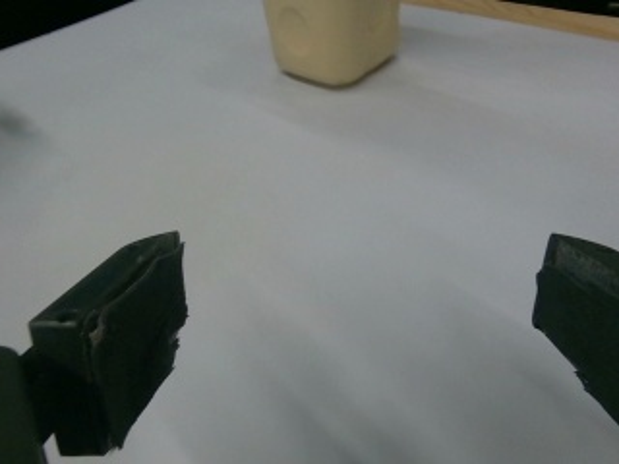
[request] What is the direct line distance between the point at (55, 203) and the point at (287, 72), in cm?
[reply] The segment joining the point at (55, 203) and the point at (287, 72) has a length of 20.1 cm.
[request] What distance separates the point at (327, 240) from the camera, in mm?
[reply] The camera is separated from the point at (327, 240) by 211 mm.
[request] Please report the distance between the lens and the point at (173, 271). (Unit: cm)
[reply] Looking through the camera, the point at (173, 271) is about 8.5 cm away.
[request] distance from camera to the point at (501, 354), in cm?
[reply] The distance between the lens and the point at (501, 354) is 15.8 cm.
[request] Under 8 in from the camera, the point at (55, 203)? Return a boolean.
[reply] False
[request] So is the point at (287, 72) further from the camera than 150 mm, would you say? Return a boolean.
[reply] True
